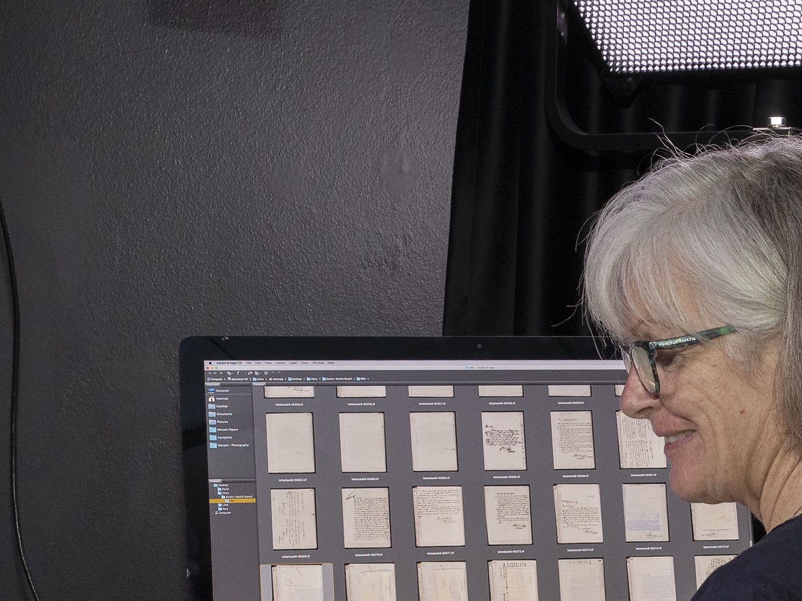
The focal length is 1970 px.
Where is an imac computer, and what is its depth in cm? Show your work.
Location: (422, 544)
Opposite edges: (191, 540), (748, 544)
Apparent span = sqrt((748 - 191)**2 + (544 - 540)**2) = 557 px
Physical span ~ 59.4 cm
Depth = focal length * physical span / apparent span = 1970 * 59.4 / 557 = 210.1 cm
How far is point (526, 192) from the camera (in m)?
2.63
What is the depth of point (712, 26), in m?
2.15
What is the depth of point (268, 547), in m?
2.07
